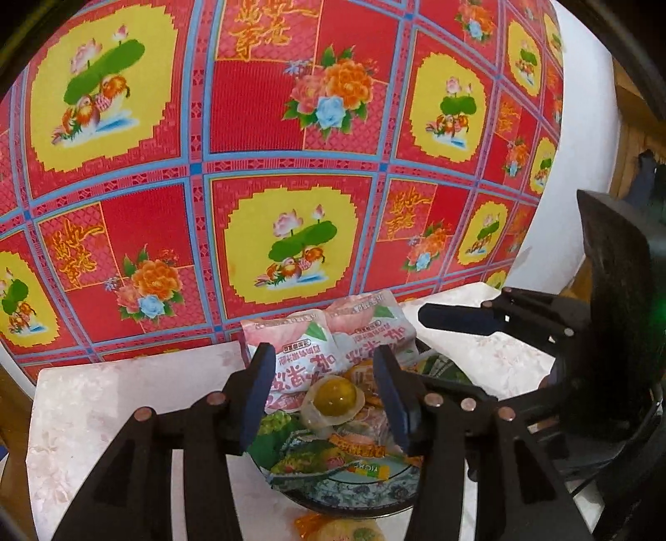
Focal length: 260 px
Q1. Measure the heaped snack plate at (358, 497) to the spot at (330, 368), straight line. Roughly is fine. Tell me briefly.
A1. Just about 95mm.

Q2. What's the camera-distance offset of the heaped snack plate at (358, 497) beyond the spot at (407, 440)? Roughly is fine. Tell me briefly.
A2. Looks like 49mm.

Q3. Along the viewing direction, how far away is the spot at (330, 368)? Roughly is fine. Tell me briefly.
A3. 175mm from the camera.

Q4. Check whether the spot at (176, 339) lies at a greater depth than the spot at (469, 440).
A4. Yes

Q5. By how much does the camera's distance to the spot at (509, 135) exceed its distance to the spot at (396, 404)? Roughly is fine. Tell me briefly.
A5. The spot at (509, 135) is 142mm farther back.

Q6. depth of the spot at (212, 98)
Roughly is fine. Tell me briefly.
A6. The camera is 113mm from the spot at (212, 98).

